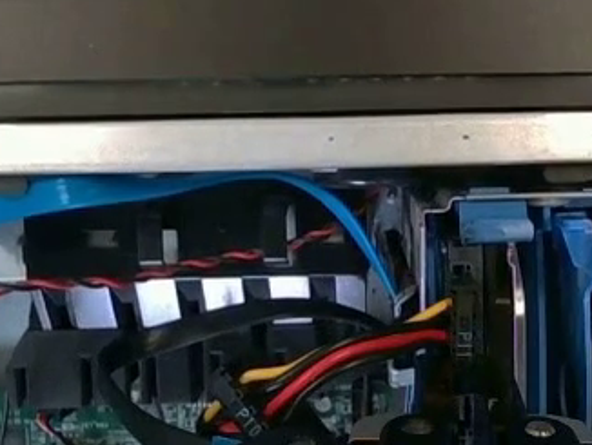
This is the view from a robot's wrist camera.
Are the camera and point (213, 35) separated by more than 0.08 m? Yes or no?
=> yes
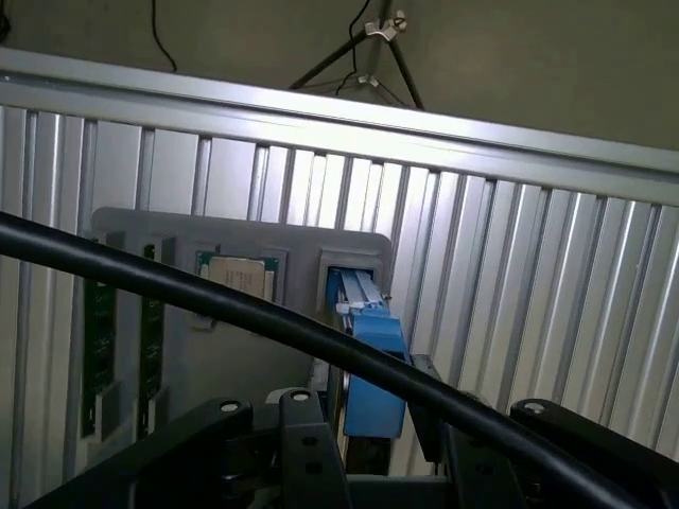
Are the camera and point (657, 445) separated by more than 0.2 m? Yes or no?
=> yes
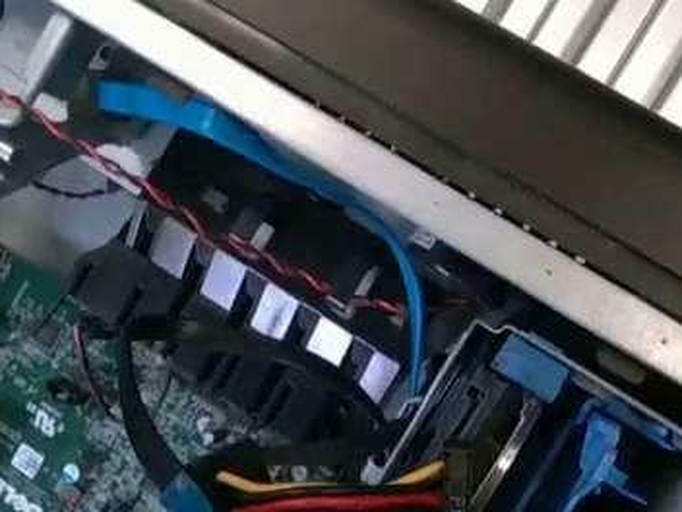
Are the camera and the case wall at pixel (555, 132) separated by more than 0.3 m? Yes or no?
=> no
